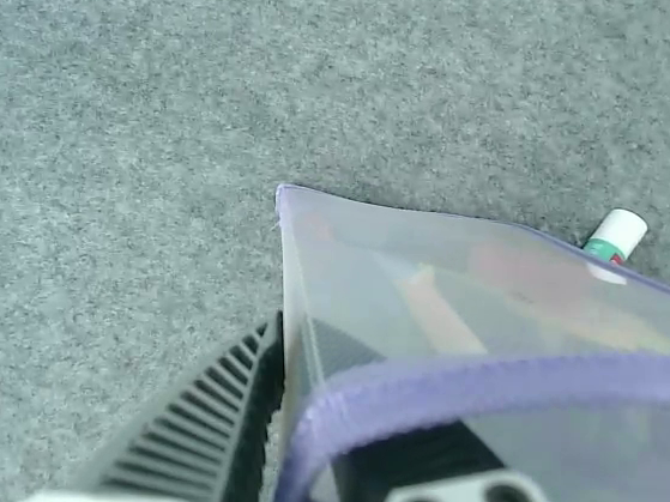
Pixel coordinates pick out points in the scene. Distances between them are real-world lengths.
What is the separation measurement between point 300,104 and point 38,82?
0.442ft

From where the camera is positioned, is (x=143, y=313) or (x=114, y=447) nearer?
(x=114, y=447)

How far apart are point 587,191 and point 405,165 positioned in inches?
3.95

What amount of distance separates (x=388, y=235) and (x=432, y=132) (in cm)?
7.7

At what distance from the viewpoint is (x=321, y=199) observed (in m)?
0.28

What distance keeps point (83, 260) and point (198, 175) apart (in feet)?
0.23

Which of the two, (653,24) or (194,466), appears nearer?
(194,466)

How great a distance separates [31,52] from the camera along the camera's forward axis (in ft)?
0.91

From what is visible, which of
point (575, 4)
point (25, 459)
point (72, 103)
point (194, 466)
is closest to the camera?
point (194, 466)

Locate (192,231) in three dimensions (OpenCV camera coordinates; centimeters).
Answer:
(-7.3, -1.0, 27.6)

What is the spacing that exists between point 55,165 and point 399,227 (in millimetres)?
176

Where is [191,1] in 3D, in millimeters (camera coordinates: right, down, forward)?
(-77, -134, 290)

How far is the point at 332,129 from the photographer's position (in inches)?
11.35

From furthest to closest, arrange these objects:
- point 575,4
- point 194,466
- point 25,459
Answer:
point 575,4
point 25,459
point 194,466

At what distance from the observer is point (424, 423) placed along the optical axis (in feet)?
0.31

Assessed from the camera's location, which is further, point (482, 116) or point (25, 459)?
point (482, 116)

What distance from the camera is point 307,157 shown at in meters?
0.28

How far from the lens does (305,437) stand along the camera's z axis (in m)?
0.09

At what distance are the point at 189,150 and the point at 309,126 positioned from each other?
0.06 m

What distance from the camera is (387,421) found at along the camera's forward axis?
9.1cm

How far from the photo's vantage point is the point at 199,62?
286mm

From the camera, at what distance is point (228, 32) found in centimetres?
28.9

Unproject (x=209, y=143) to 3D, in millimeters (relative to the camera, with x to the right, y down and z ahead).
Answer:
(-66, -56, 282)
